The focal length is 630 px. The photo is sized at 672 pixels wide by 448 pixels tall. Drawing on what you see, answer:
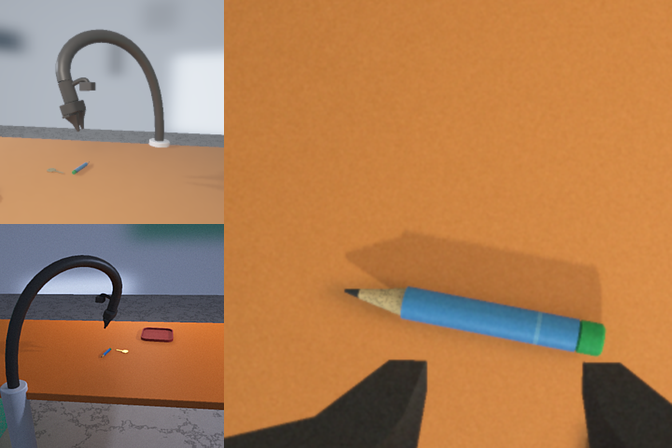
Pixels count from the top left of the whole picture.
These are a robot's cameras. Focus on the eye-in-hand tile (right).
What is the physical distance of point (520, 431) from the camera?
0.226m

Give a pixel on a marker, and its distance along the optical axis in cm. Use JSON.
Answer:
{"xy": [489, 319], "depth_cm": 21.8}

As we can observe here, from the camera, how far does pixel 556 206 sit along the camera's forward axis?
0.228m

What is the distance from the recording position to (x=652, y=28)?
0.743ft

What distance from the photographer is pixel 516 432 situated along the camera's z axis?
22.6 centimetres

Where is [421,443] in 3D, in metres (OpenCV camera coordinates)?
(-0.009, 0.079, 0.230)

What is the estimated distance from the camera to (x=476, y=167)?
0.763ft

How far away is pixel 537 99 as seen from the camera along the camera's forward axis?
23.1 centimetres

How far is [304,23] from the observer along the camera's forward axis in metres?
0.243

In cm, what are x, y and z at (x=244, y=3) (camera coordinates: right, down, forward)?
(-7.6, -8.3, 24.6)

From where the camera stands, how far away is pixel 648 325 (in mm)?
222
